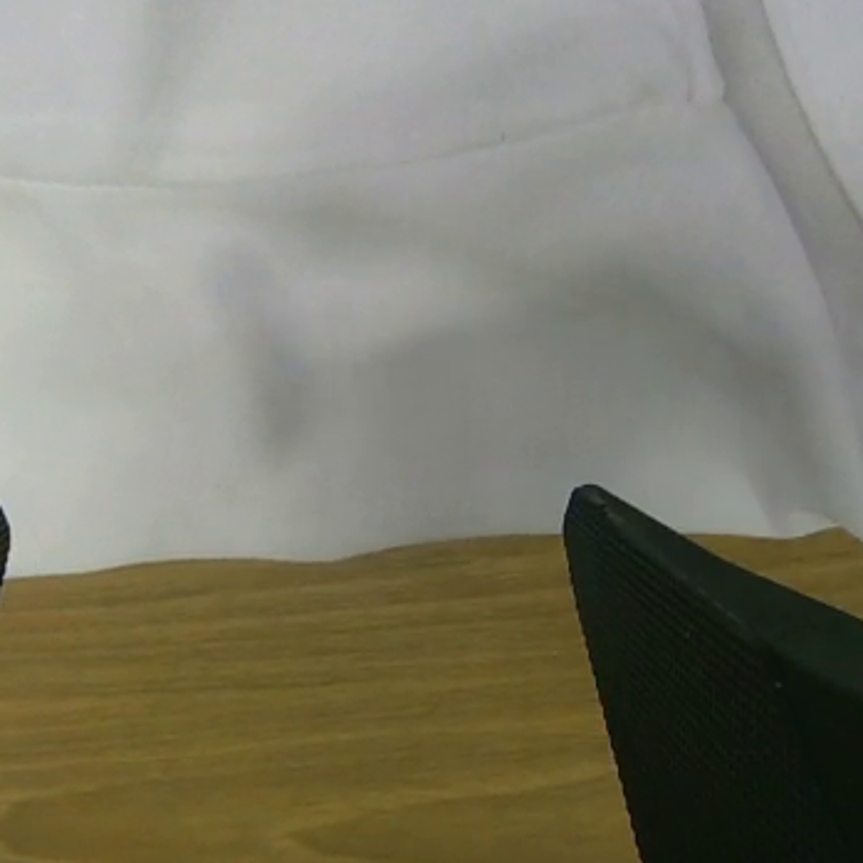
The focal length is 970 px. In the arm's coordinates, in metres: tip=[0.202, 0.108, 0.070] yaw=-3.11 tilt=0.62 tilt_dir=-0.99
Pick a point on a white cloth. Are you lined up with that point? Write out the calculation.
White cloth: pixel (337, 169)
Where the gripper would land, going straight down: (387, 386)
Offset right in the image ≈ -0.010 m
Offset up in the image ≈ 0.044 m
Image right, in the arm's axes = (cos(yaw), sin(yaw)) = (cos(-3.11), sin(-3.11)) = (-1.000, -0.032)
Image up, in the arm's axes = (-sin(yaw), cos(yaw)) = (0.032, -1.000)
Move = offset right × image right + offset up × image up = -0.010 × (-1.000, -0.032) + 0.044 × (0.032, -1.000) = (0.011, -0.044) m
Goal = tip + move = (0.202, 0.108) + (0.011, -0.044) = (0.213, 0.064) m
Distance to move = √(0.011² + (-0.044)²) = 0.045 m
Lined up (within 0.02 m)? 0.045 ≥ 0.02, so no
